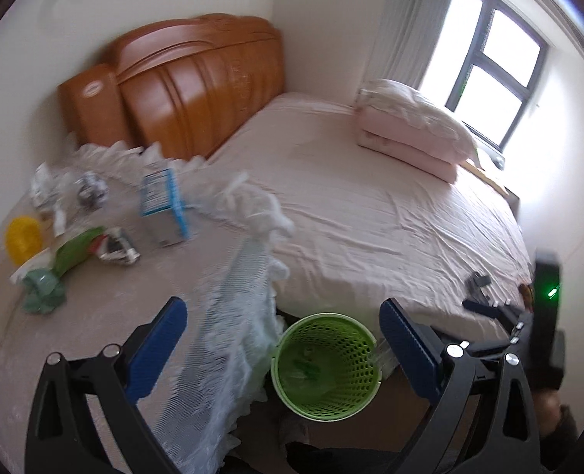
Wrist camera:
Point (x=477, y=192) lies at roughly 120.1 cm from the camera.
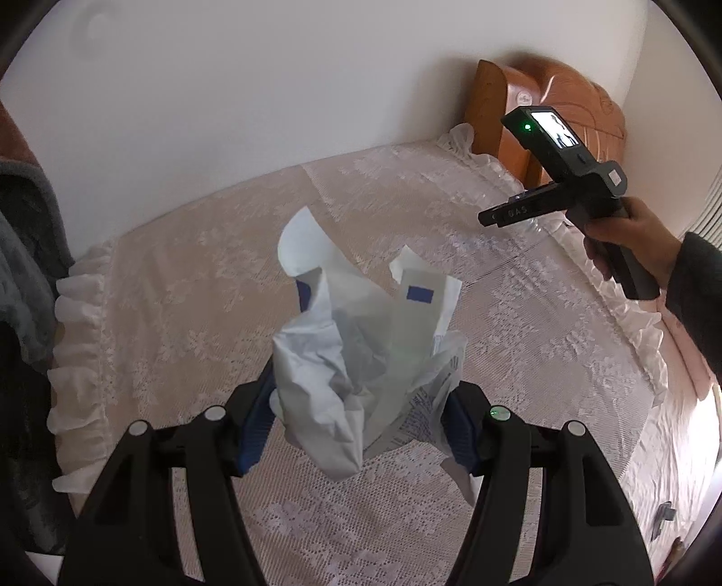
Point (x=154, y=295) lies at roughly 23.7 cm from the camera.
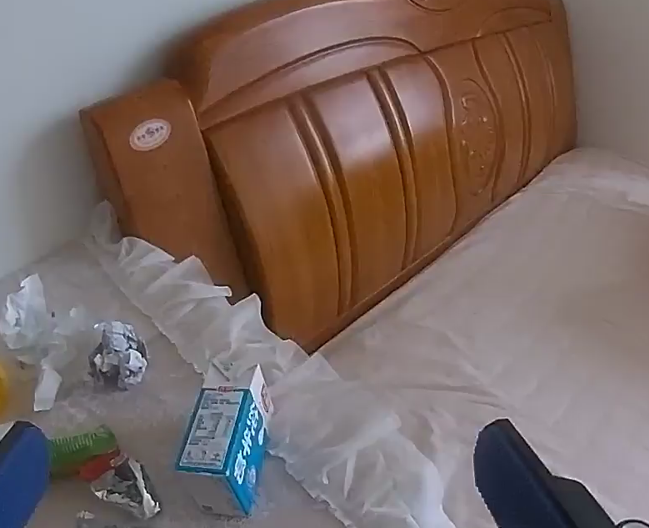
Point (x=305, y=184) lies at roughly 78.6 cm from the camera.
